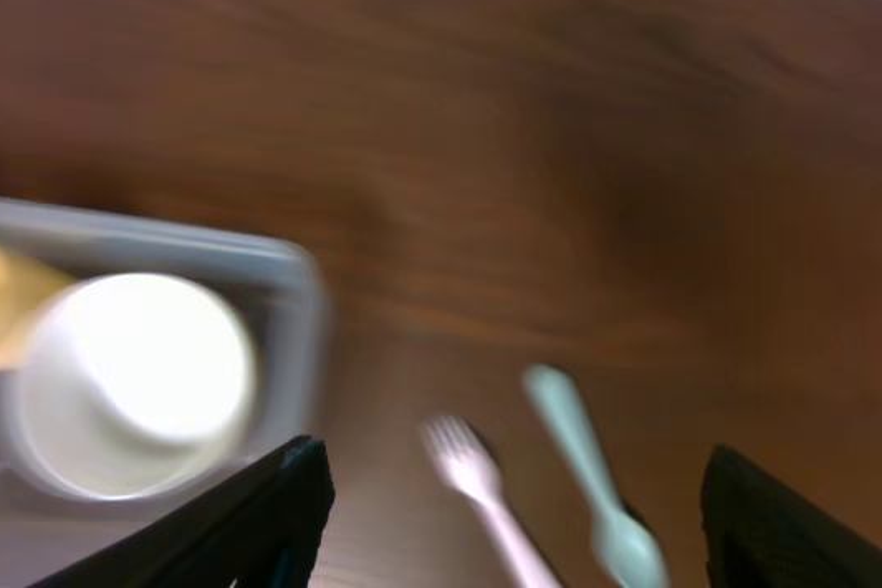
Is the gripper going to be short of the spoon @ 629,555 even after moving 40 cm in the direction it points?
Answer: No
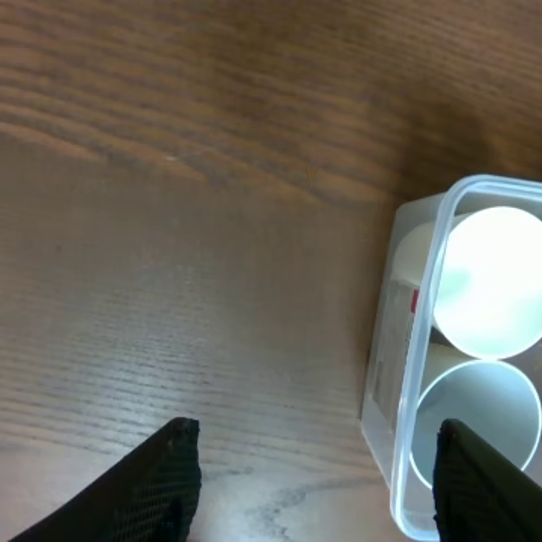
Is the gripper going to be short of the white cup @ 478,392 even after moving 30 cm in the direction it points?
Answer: No
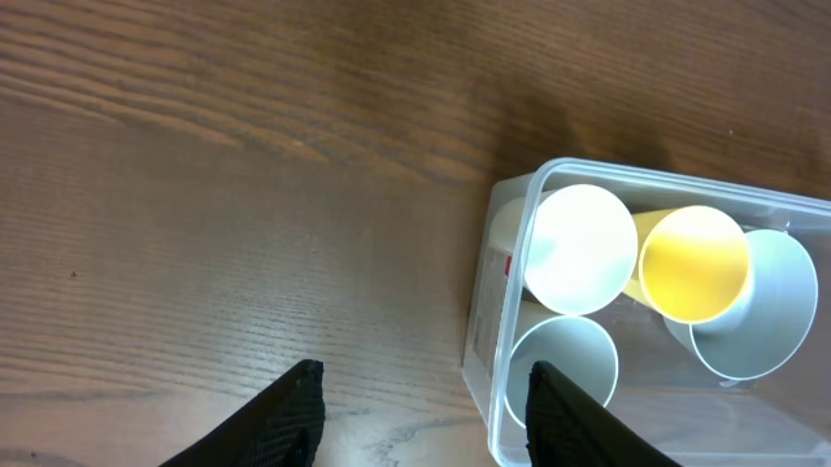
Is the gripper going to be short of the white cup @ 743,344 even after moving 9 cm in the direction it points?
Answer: Yes
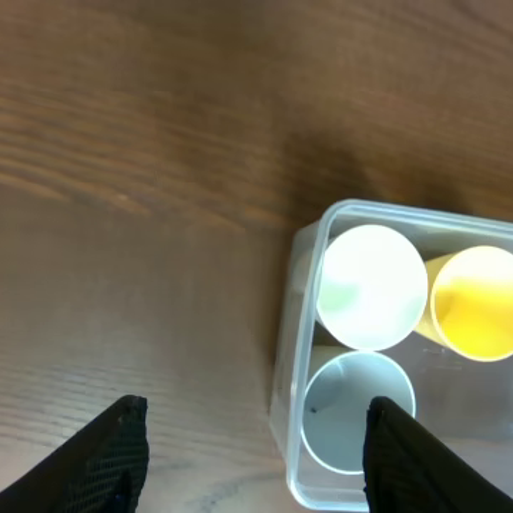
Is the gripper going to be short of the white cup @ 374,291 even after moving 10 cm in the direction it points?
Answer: Yes
